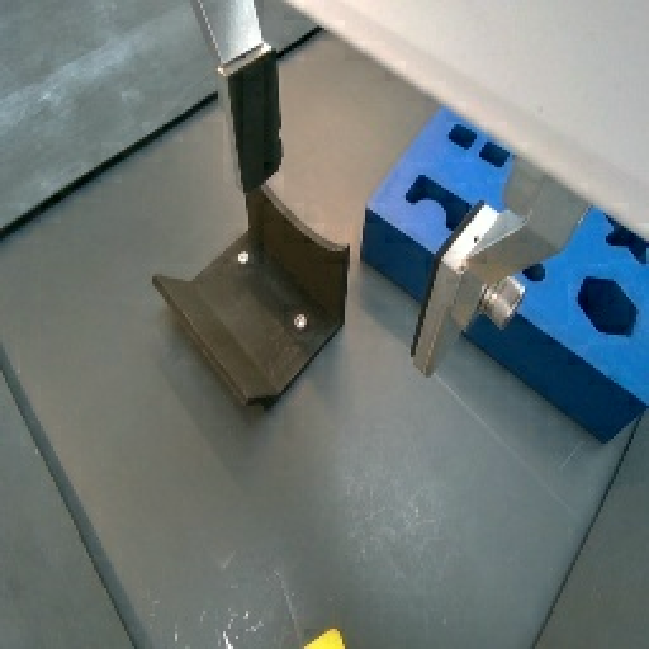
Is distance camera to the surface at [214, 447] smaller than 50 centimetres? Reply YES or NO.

YES

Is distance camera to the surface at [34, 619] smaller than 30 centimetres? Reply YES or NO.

YES

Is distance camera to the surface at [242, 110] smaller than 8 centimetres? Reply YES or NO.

NO

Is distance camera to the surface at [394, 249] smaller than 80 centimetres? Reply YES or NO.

YES

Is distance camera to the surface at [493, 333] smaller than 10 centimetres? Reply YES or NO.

NO

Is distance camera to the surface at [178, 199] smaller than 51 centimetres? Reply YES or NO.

YES

